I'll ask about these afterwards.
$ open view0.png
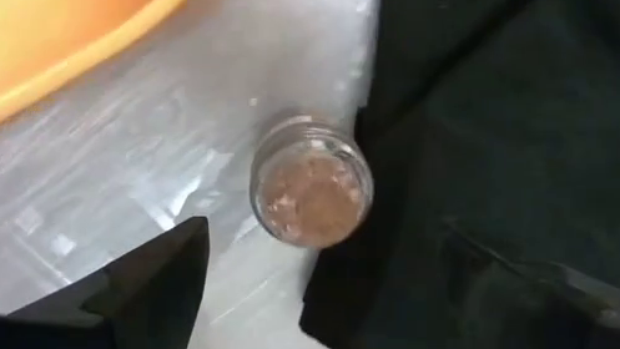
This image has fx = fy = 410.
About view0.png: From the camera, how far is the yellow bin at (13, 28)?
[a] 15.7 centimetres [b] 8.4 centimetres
[a] 15.7 centimetres
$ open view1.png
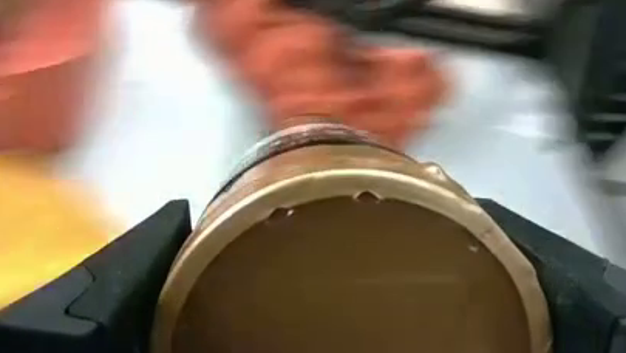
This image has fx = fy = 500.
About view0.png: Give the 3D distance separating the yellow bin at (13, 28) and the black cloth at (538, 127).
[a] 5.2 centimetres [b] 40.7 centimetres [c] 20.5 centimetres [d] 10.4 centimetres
[c] 20.5 centimetres
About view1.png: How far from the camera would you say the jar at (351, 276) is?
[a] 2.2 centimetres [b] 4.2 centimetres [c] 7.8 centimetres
[c] 7.8 centimetres
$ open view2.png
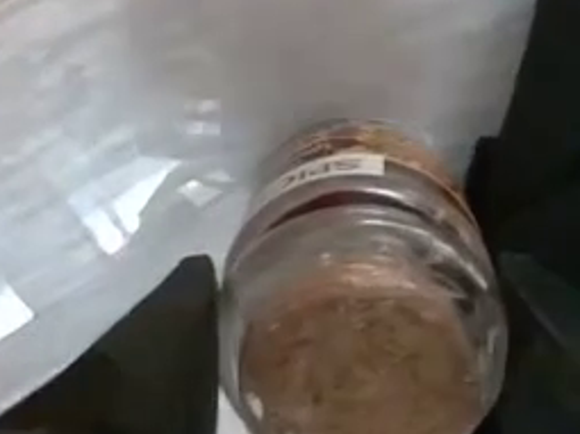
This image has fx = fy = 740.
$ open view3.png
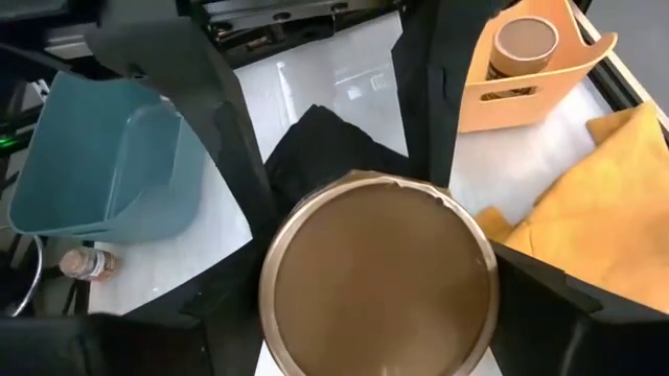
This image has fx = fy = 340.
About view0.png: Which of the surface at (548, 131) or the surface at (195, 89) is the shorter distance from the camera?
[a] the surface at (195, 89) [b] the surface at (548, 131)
[b] the surface at (548, 131)
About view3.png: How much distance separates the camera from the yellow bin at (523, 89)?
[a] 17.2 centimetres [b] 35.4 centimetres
[b] 35.4 centimetres
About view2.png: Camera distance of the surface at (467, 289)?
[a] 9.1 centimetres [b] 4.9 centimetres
[a] 9.1 centimetres
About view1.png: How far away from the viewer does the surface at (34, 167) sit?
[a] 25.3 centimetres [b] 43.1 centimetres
[b] 43.1 centimetres
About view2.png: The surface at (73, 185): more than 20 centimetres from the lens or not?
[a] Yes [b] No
[b] No
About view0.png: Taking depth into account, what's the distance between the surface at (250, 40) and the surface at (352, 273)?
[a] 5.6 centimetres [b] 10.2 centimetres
[b] 10.2 centimetres
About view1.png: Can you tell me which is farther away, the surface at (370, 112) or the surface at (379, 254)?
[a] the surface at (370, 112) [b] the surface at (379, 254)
[a] the surface at (370, 112)
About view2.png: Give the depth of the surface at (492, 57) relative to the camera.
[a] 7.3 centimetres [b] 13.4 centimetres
[b] 13.4 centimetres
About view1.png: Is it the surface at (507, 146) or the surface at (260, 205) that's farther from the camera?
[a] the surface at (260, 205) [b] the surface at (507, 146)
[b] the surface at (507, 146)
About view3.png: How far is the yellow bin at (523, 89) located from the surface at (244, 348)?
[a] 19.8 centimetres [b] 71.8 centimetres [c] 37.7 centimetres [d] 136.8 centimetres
[c] 37.7 centimetres
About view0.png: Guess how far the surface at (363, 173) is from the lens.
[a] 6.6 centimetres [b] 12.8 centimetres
[b] 12.8 centimetres
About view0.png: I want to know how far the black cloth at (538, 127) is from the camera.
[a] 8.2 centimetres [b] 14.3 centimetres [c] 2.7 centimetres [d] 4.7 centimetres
[b] 14.3 centimetres
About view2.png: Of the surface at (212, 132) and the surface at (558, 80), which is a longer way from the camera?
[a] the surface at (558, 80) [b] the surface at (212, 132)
[b] the surface at (212, 132)
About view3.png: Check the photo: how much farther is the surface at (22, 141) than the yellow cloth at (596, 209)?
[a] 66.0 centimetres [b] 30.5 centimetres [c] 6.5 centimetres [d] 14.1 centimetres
[b] 30.5 centimetres
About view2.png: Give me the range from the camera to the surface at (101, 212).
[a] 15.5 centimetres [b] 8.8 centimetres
[a] 15.5 centimetres
